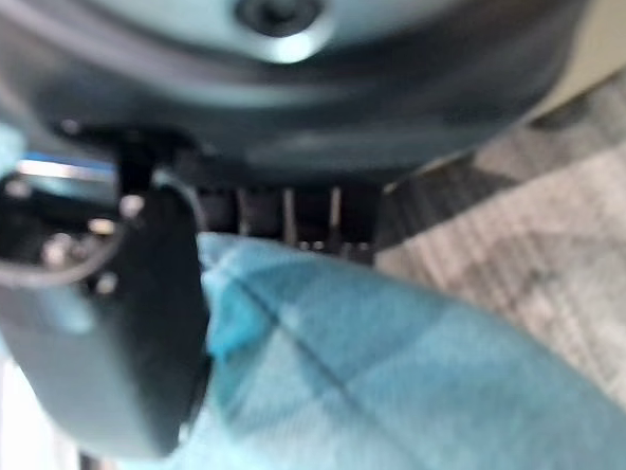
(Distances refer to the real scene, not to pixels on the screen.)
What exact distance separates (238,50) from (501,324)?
0.100 meters

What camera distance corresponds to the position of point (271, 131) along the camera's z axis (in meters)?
0.061

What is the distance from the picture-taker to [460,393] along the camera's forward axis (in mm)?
79

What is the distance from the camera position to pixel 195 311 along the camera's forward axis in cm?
7.0

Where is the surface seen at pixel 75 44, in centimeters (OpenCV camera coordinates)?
(-3.4, -2.7, 4.6)

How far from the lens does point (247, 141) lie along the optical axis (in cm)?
6.2

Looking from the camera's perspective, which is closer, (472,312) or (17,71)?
(17,71)

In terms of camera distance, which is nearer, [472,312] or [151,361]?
[151,361]

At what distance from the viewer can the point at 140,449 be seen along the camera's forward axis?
6.8 centimetres

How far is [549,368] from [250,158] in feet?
0.314

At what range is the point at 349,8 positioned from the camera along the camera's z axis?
4.5 centimetres

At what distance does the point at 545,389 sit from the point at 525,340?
1.6 cm

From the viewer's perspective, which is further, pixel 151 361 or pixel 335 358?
pixel 335 358

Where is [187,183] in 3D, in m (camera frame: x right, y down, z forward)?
(-0.029, -0.012, 0.075)

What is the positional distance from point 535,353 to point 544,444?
2.3 cm

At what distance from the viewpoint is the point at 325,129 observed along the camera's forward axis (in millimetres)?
61

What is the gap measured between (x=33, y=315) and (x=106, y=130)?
3.4 cm

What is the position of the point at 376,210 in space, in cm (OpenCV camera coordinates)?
(2.2, -0.8, 11.1)

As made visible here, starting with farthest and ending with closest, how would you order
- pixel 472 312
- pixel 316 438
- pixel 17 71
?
pixel 472 312, pixel 316 438, pixel 17 71

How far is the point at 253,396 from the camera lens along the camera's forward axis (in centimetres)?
8.0

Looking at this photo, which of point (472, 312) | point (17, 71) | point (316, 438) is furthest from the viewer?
point (472, 312)

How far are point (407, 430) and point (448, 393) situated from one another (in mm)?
14

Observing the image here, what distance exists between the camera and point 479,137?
68 millimetres
